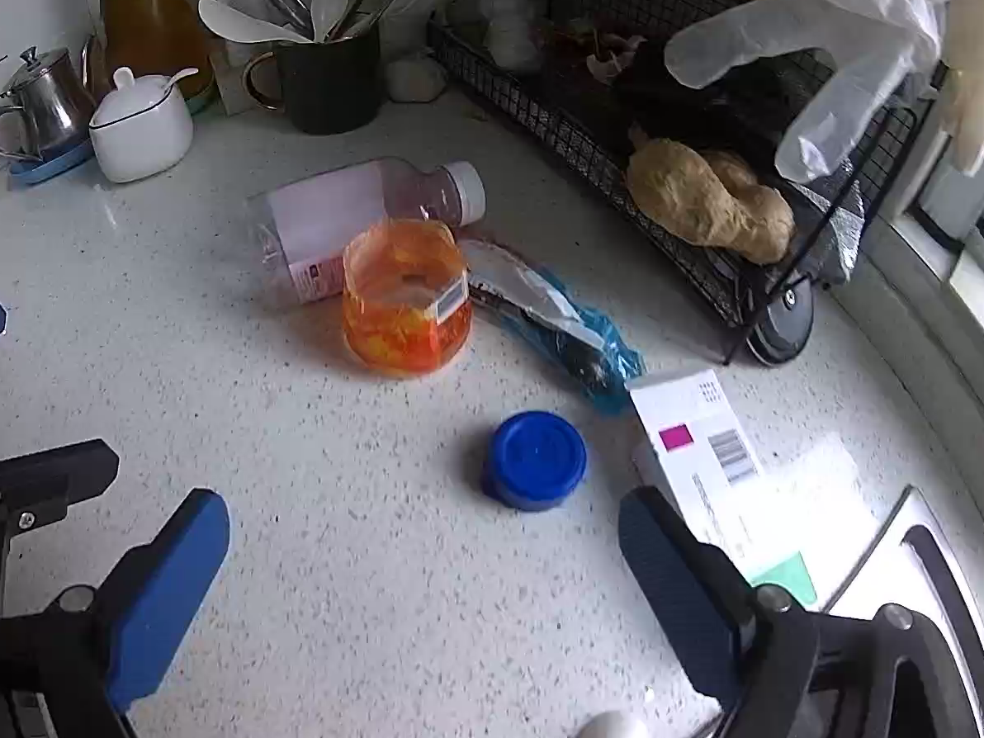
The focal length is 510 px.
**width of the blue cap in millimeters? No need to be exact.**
41 mm.

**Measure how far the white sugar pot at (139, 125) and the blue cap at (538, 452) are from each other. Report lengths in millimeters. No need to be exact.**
348 mm.

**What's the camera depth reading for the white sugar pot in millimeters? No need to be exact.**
308 mm.

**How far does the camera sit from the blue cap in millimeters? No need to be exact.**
199 mm.

